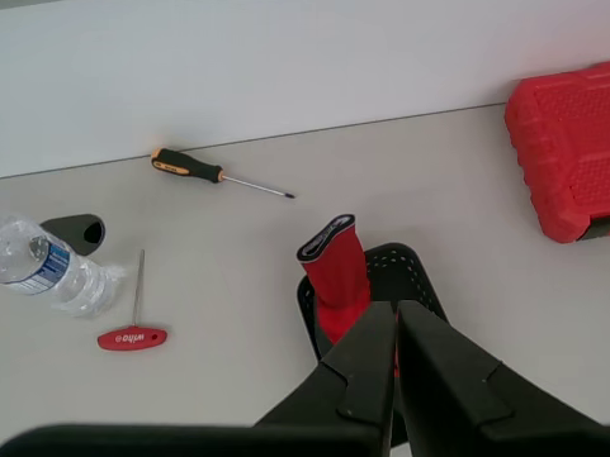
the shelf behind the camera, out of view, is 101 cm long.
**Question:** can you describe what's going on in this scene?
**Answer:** a black gripper is reaching over a pale tabletop, above a black basket with a red packet sticking up out of it. a screwdriver, a t-handle tool, a clear plastic bottle and a dark rounded object lie to the left. part of a bumpy red case shows at the right edge.

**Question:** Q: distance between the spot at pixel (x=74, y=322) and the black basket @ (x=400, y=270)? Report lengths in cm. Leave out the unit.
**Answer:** 36.3

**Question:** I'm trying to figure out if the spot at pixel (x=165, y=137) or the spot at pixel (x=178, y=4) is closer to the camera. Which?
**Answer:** spot at pixel (x=178, y=4)

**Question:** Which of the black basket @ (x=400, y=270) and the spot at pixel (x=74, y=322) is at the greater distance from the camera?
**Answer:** spot at pixel (x=74, y=322)

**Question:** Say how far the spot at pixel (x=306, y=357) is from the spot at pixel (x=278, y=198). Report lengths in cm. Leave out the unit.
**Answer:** 18.5

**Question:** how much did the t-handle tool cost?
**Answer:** can't tell from the photo

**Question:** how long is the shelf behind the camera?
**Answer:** the shelf behind the camera is 101 cm long.

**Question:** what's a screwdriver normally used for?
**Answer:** turning screws

